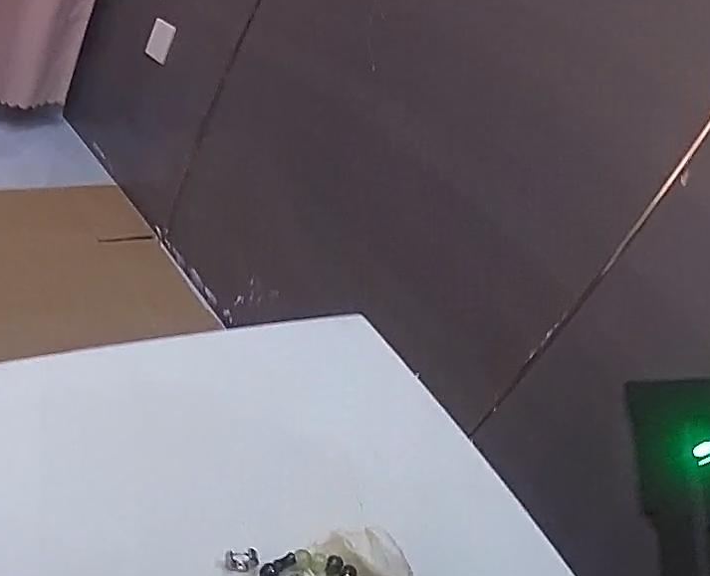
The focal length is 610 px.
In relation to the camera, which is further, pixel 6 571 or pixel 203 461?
pixel 203 461

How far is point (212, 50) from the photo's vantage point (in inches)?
43.57

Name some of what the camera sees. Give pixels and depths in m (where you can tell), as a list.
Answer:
- dark panelled wall (562, 82): 0.672 m
- silver ring (240, 559)
- white table (24, 480): 0.203 m

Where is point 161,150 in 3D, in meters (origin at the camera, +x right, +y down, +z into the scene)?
(-0.389, -0.306, 1.236)

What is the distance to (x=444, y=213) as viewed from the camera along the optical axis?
31.19 inches

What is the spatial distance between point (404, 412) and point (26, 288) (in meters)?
0.844

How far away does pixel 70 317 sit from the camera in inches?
37.04

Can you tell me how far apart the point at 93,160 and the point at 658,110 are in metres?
1.292

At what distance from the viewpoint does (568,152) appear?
674 millimetres

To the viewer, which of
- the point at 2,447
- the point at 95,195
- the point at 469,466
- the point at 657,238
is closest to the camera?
the point at 2,447

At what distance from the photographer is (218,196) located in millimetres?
1109

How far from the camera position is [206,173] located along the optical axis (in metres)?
1.130

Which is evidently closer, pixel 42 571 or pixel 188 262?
pixel 42 571

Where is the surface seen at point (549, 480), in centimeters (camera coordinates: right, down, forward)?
(23.9, 21.7, 68.8)

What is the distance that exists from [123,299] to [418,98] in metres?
0.613

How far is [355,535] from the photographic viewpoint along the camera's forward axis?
25.6cm

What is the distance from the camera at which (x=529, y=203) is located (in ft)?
2.328

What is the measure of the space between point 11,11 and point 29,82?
21.9 cm
